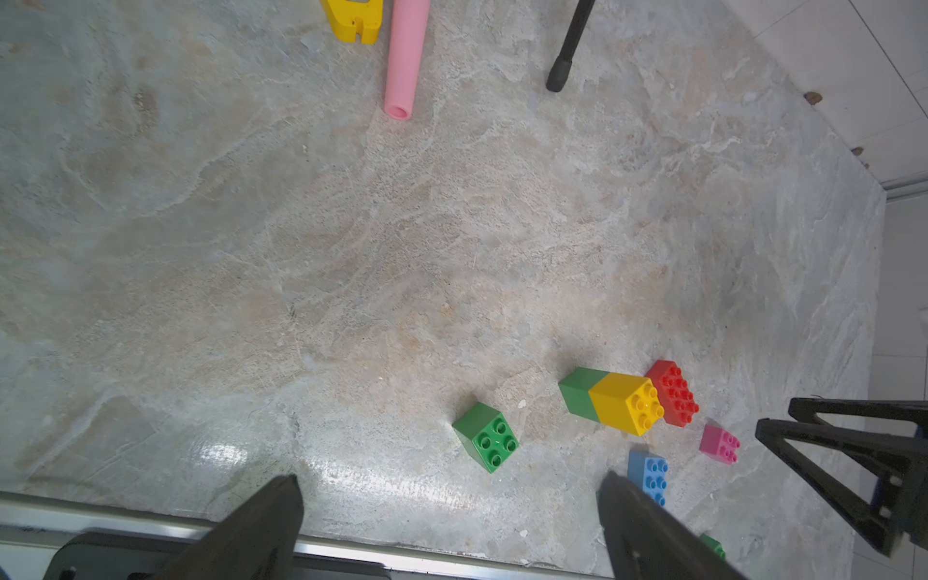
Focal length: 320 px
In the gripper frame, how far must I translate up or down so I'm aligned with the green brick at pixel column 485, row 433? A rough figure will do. down: 4 inches
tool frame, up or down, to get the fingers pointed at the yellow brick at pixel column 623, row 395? down
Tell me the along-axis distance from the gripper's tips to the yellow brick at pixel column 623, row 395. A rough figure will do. 5 inches
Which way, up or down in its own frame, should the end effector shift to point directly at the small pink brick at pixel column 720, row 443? down
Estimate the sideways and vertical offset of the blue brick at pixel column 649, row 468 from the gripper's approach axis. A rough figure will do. right: 8 inches, then down: 8 inches
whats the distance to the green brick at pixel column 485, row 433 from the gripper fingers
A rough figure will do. 6 inches
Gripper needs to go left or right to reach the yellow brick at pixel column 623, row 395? right
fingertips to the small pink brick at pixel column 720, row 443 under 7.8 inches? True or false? false
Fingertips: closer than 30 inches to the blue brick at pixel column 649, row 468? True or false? true
